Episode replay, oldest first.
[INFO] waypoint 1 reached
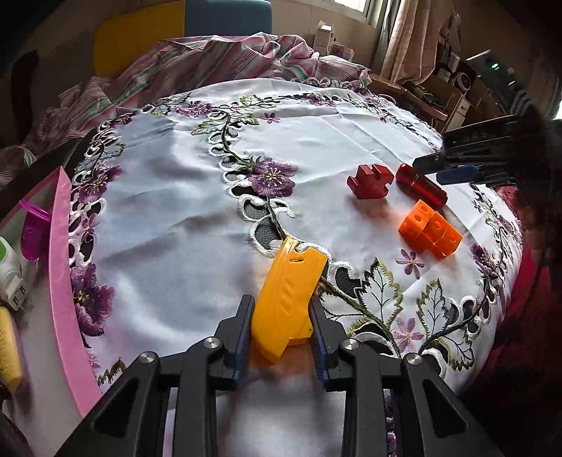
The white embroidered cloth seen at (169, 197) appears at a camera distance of 164 millimeters.
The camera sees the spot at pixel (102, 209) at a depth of 146 millimeters.
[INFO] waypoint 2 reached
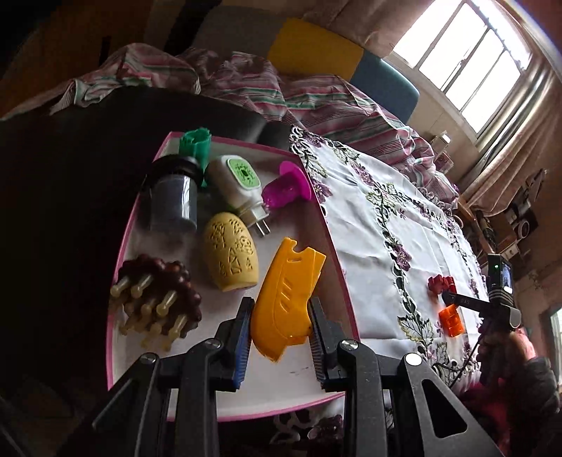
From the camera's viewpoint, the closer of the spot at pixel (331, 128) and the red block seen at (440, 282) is the red block seen at (440, 282).
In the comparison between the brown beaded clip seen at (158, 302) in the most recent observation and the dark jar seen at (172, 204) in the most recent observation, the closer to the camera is the brown beaded clip.
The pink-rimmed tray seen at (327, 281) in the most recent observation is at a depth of 210 millimeters.
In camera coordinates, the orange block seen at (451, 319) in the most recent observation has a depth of 281 millimeters.
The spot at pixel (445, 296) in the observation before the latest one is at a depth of 140 millimeters.
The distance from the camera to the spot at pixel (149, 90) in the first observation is 393 millimeters.
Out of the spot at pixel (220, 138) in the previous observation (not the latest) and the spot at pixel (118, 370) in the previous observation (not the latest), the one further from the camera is the spot at pixel (220, 138) in the previous observation (not the latest).
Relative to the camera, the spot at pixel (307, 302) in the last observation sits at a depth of 109 millimeters.
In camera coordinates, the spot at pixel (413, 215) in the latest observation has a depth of 445 millimeters.
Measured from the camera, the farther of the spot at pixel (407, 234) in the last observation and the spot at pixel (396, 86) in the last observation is the spot at pixel (396, 86) in the last observation.
